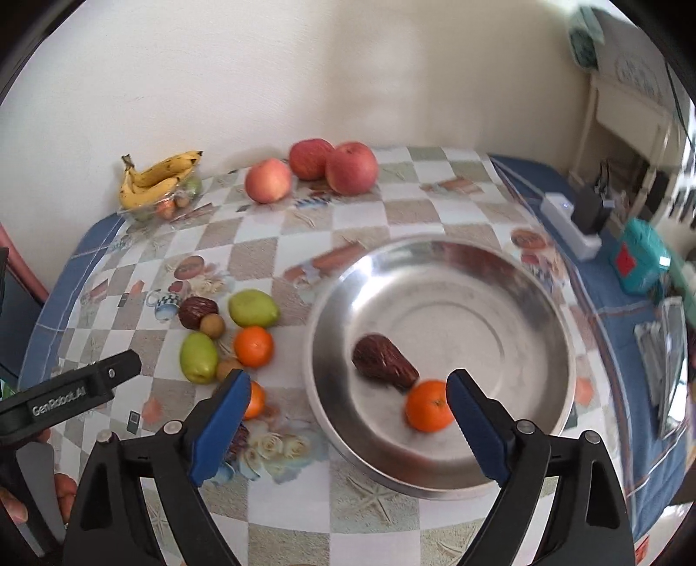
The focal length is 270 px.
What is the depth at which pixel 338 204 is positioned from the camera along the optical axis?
35.0 cm

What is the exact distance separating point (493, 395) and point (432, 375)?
58mm

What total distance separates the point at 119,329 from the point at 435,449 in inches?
15.96

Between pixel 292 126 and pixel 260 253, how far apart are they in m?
0.293

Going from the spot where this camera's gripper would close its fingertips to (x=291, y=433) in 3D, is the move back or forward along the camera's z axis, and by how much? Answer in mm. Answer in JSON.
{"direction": "forward", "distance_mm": 64}

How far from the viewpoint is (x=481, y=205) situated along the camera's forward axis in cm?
32.3

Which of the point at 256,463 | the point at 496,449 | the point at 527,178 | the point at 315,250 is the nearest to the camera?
the point at 496,449

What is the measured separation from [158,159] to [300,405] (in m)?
0.603

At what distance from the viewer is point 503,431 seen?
2.49 inches

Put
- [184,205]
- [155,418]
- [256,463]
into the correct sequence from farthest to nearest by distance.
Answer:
[184,205] → [155,418] → [256,463]

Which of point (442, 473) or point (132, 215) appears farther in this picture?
point (132, 215)

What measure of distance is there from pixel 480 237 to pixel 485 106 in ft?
1.062

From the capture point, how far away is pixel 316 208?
35.0cm

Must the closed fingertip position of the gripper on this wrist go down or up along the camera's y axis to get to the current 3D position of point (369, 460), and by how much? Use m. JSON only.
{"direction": "down", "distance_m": 0.069}

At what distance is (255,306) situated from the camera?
0.755 ft

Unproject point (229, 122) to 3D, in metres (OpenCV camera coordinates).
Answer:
(-0.228, -0.344, 0.402)

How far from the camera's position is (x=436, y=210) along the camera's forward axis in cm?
31.5

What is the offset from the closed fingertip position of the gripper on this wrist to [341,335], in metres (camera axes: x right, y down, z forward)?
(-0.005, -0.005, 0.101)

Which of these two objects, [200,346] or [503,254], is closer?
[200,346]

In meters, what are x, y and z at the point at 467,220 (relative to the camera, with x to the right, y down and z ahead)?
(0.150, -0.098, 0.299)

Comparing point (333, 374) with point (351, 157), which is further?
point (351, 157)

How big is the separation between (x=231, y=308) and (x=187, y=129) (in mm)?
451

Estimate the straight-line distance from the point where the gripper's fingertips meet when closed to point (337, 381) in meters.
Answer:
0.082

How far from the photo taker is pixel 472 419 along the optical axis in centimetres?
7.9

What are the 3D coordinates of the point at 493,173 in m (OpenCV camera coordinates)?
(0.257, -0.220, 0.378)

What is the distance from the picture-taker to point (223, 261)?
0.313 meters

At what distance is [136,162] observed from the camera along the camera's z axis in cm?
42.2
